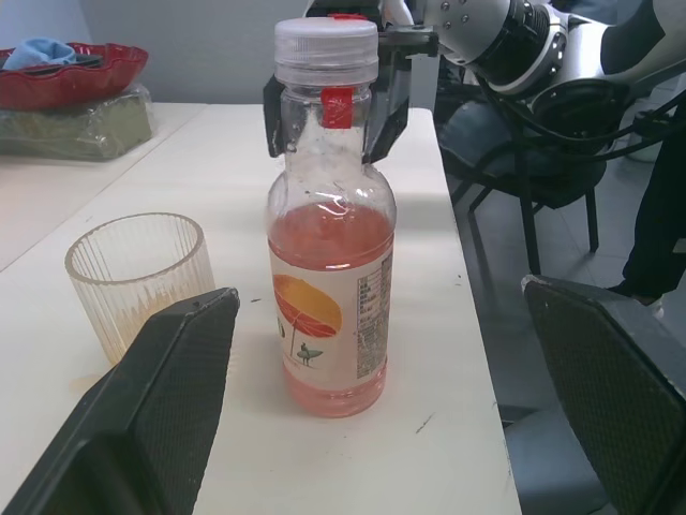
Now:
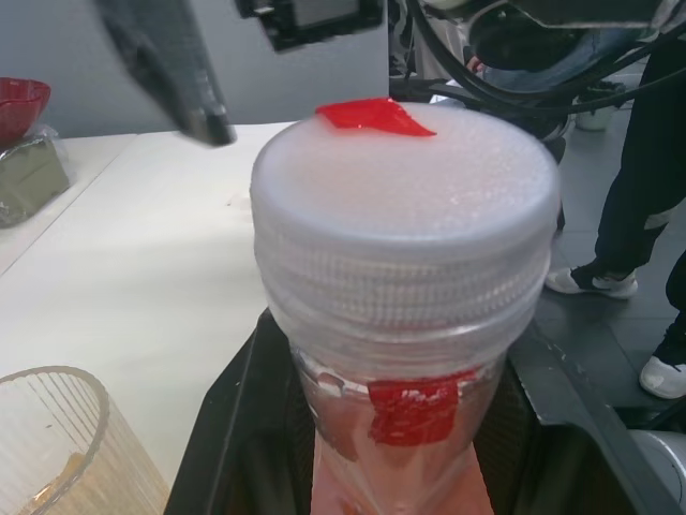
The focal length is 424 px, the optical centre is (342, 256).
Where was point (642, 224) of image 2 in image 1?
[671, 247]
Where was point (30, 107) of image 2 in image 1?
[132, 68]
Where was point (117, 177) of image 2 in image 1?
[190, 134]
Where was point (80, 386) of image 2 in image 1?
[183, 224]
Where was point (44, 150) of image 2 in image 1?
[137, 104]
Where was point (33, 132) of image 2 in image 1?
[130, 88]
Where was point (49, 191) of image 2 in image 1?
[137, 138]
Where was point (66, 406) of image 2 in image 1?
[171, 239]
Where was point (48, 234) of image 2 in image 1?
[135, 169]
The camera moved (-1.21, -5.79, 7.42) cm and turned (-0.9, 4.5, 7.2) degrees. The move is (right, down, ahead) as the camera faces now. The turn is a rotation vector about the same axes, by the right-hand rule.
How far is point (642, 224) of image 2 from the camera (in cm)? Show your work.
In image 1: (671, 247)
Lens distortion: too large to triangulate
Estimated depth: about 103.0 cm
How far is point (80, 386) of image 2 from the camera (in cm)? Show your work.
In image 1: (183, 224)
Lens distortion: small
With the camera's turn undone = (183, 224) rotated by (0.9, -4.5, -7.2) degrees = (140, 239)
Parallax in y = 239 - 386 = -147 px
Pixels from centre = 239 - 256 = -17 px
Depth = (focal length * move down - pixels from centre * move ahead) / parallax = (424 * (-5.79) - (-17) * 7.42) / (-147) = (-2454.96 - (-126.14)) / (-147) = -2328.82 / (-147) = 15.8 cm
